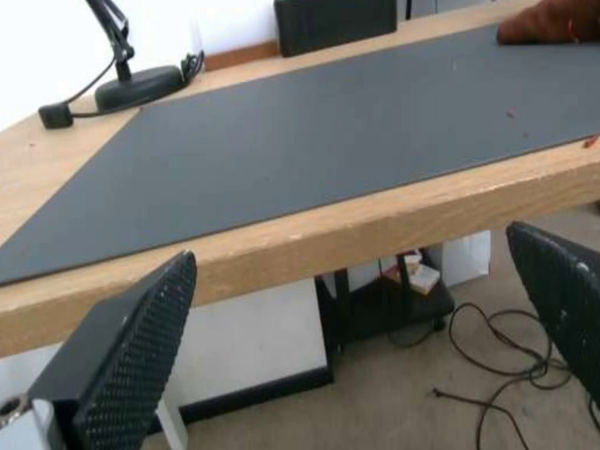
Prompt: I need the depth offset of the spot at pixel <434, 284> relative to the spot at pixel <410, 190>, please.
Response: 1.028 m

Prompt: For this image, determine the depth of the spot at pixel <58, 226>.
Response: 0.288 m

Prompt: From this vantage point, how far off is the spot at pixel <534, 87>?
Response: 0.327 m

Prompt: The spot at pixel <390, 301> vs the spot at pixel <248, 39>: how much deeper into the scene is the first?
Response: 0.438 m

